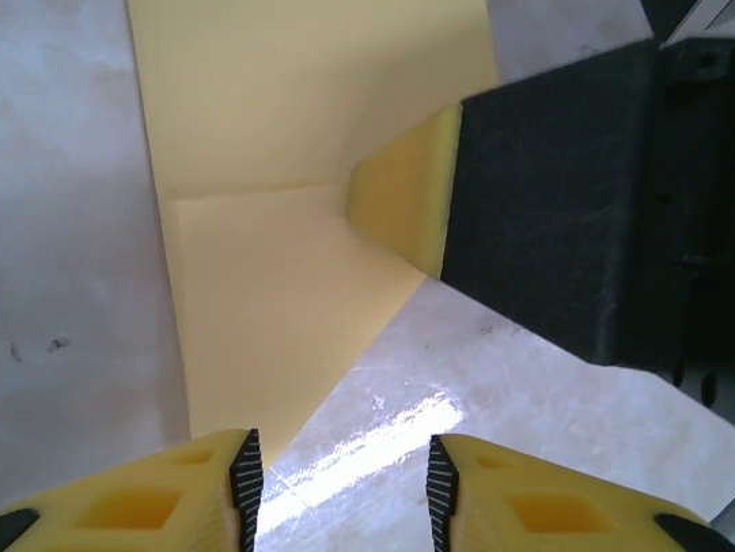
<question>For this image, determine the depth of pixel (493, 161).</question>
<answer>Around 10.5 cm</answer>
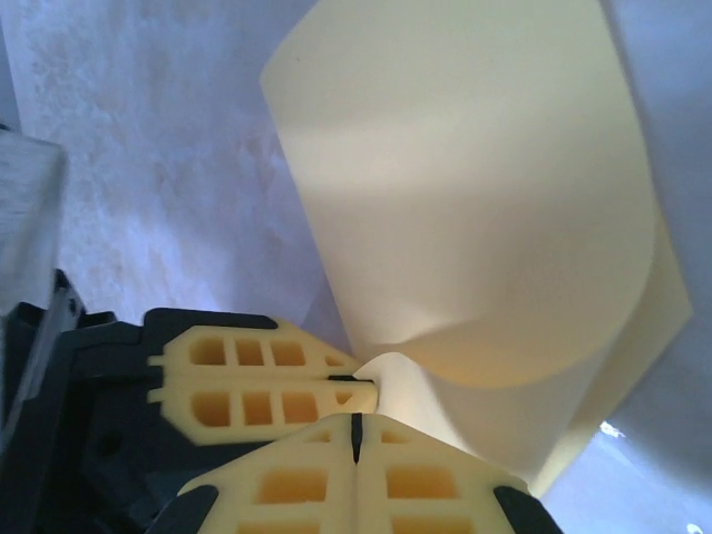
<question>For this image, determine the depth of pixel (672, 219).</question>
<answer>Around 7.9 cm</answer>
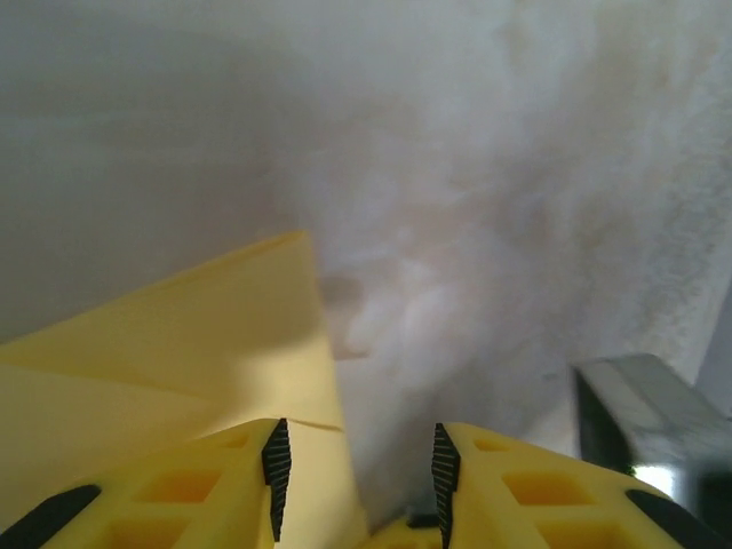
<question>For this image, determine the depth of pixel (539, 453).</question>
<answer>Around 7.5 cm</answer>
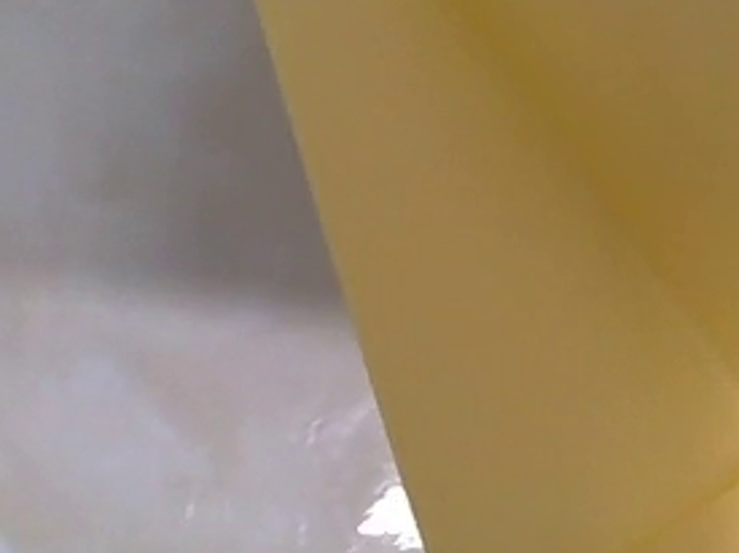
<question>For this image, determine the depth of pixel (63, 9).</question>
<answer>Around 13.0 cm</answer>
